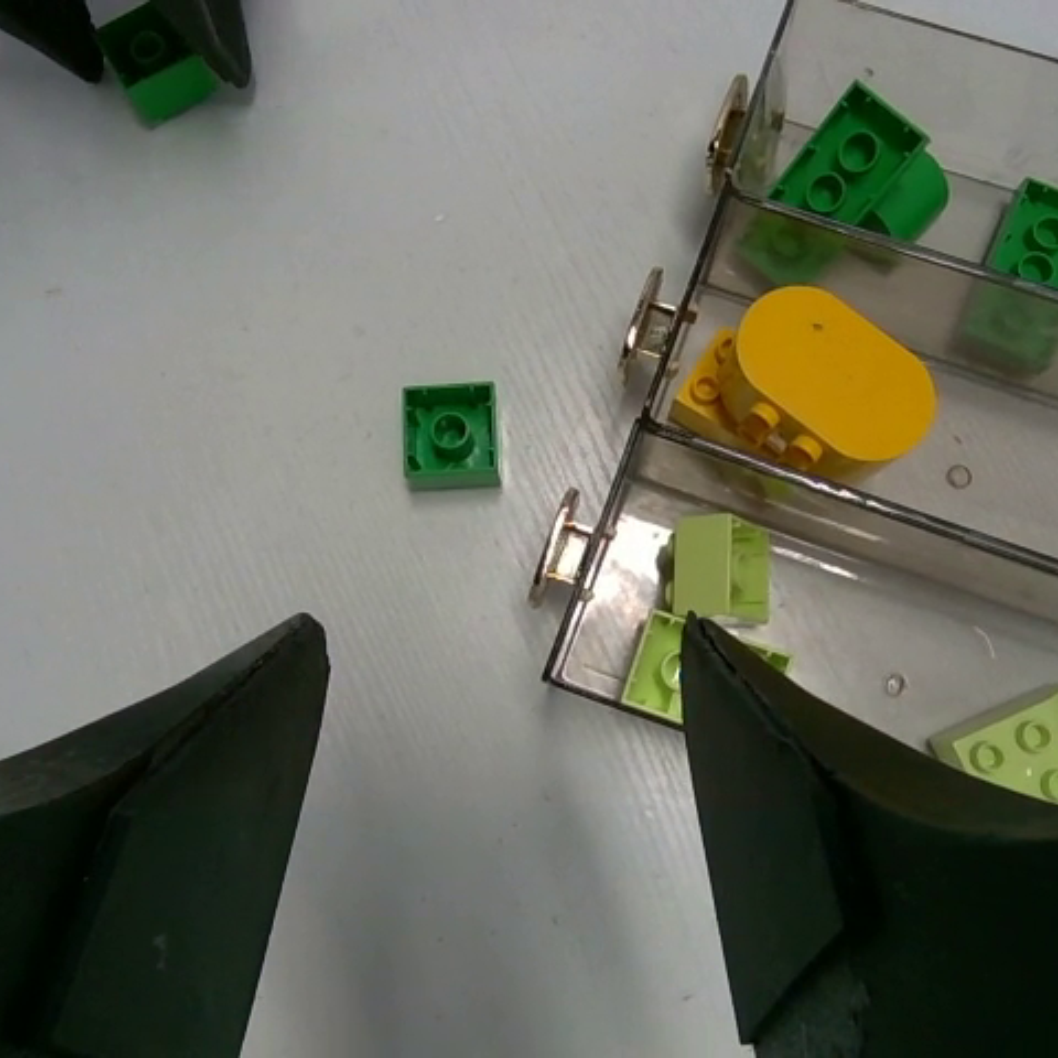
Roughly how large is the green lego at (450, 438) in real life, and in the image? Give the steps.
Real size ~ 3.6 cm
Endpoints: (449, 385), (452, 488)
Size in the image = sqrt((452 - 449)**2 + (488 - 385)**2) = 103 px
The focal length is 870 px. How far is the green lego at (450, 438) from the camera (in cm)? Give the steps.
Depth = focal length * real size / size in the image = 870 * 3.6 / 103 = 30.4 cm
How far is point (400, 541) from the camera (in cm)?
30.9
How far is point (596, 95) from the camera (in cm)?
34.0
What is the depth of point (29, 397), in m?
0.325
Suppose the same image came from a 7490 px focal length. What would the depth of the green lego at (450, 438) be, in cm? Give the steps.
Depth = focal length * real size / size in the image = 7490 * 3.6 / 103 = 261.8 cm
